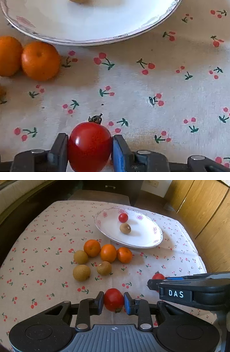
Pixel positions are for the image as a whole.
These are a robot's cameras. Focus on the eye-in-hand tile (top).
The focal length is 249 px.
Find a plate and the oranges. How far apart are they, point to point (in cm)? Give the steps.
Plate: pixel (173, 8), depth: about 18.9 cm
Oranges: pixel (6, 54), depth: about 19.8 cm
Offset across the image: about 14.3 cm
Depth offset = 19.8 - 18.9 = 0.9 cm
Straight-line distance = sqrt(offset across the image^2 + depth offset^2) = sqrt(14.3^2 + 0.9^2) = 14.3 cm
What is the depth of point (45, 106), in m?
0.199
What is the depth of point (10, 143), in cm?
18.7
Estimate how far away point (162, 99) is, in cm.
19.0
